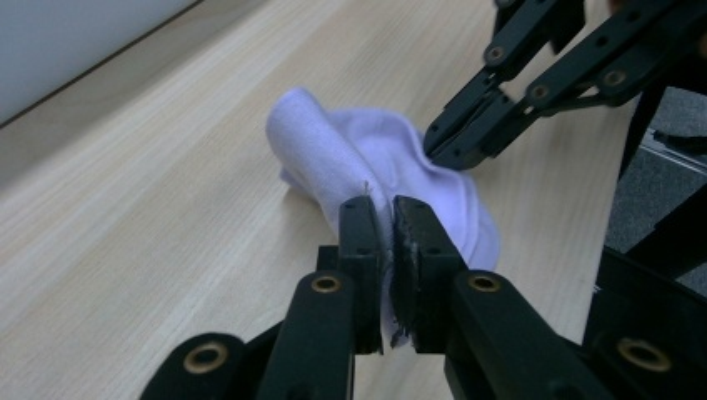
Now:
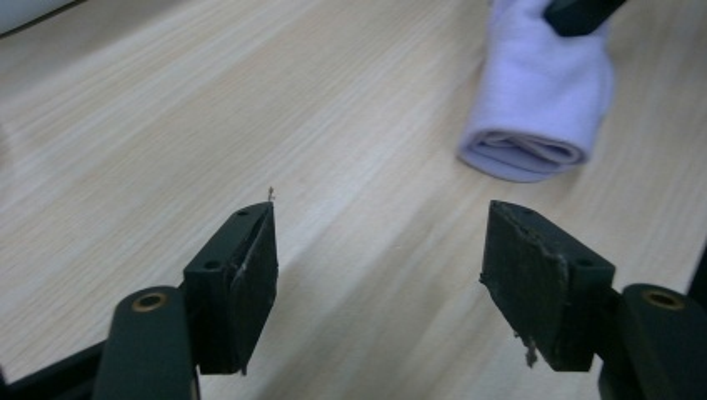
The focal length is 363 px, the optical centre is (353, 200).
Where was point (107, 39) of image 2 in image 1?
out of view
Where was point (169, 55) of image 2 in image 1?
[1, 253]
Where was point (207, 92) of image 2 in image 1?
[49, 296]
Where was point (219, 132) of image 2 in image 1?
[61, 350]
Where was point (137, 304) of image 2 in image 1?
on the gripper
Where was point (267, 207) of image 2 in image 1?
on the gripper
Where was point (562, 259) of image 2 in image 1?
on the gripper
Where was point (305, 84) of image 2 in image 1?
[166, 267]
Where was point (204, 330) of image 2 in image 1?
on the gripper
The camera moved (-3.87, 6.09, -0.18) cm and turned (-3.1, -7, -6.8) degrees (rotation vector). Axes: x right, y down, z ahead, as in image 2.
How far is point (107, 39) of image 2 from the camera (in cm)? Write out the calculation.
In image 1: out of view, so can't triangulate
Estimated depth ≈ 16.0 cm
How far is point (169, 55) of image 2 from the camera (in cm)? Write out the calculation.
In image 1: (1, 253)
Lens distortion: small
With the camera's turn undone = (1, 253) rotated by (3.1, 7, 6.8) degrees = (77, 194)
Disparity in y = 194 - 55 = 139 px
Pixels from centre = 194 - 200 = -6 px
Depth = (focal length * move down - pixels from centre * move ahead) / disparity = (363 * 6.09 - (-6) * (-0.18)) / 139 = (2210.67 - 1.08) / 139 = 2209.59 / 139 = 15.9 cm
